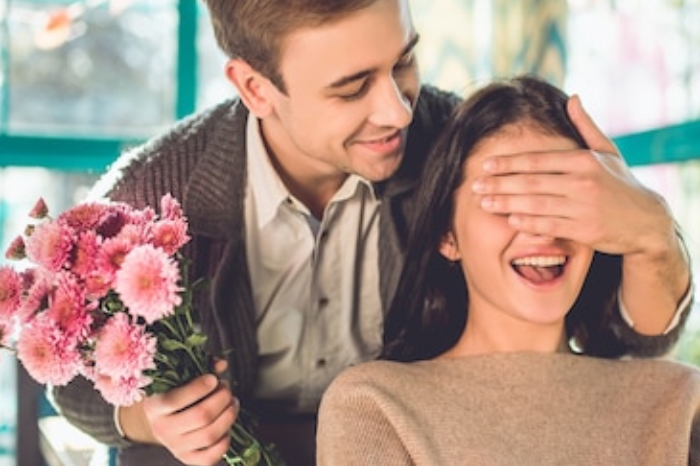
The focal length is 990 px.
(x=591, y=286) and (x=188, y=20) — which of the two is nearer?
(x=591, y=286)

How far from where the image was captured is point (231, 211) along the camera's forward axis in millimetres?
1636

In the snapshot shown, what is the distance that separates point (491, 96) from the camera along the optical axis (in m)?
1.45

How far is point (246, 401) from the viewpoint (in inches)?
65.9

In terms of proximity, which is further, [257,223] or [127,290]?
[257,223]

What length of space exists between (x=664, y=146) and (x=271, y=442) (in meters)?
2.09

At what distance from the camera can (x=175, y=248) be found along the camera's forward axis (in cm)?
119

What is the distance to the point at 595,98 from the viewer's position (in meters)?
3.70

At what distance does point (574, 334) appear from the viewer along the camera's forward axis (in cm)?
157

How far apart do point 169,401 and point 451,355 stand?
1.36 ft

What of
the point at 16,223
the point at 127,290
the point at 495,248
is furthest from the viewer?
the point at 16,223

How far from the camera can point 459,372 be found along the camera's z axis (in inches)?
53.1

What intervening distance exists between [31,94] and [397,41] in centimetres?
233

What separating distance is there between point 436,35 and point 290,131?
7.69ft

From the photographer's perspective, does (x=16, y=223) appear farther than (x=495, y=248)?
Yes

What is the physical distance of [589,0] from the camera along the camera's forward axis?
371 cm

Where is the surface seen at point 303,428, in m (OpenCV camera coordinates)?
(-0.07, 0.32, 1.60)

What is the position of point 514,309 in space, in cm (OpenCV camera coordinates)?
(23, 11, 135)

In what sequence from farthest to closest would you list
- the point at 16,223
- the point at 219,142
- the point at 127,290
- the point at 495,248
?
the point at 16,223 > the point at 219,142 > the point at 495,248 > the point at 127,290

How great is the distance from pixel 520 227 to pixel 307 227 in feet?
1.70

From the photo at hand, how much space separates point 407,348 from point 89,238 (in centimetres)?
53

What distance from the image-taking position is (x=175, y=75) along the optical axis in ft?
12.1

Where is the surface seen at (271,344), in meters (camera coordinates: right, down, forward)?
(-0.14, 0.19, 1.73)
